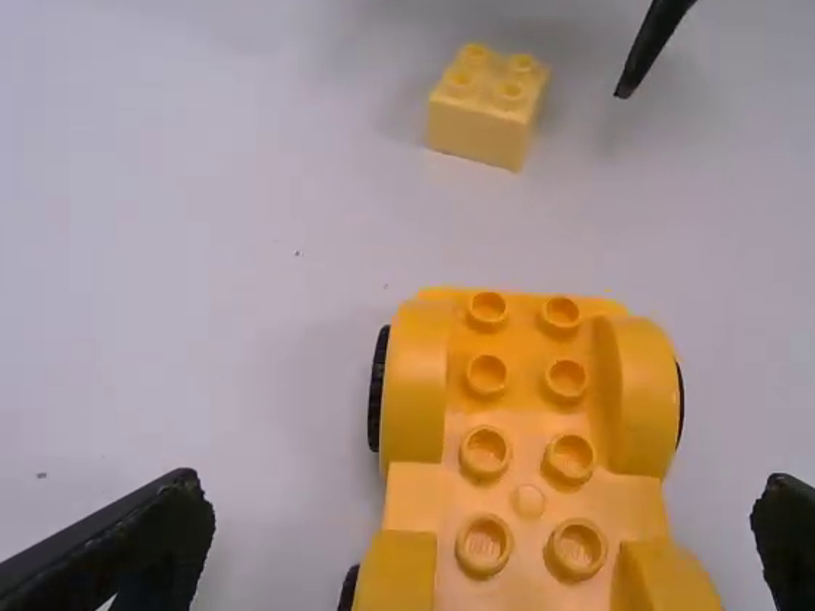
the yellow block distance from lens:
17.1 cm
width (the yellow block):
3.2 cm
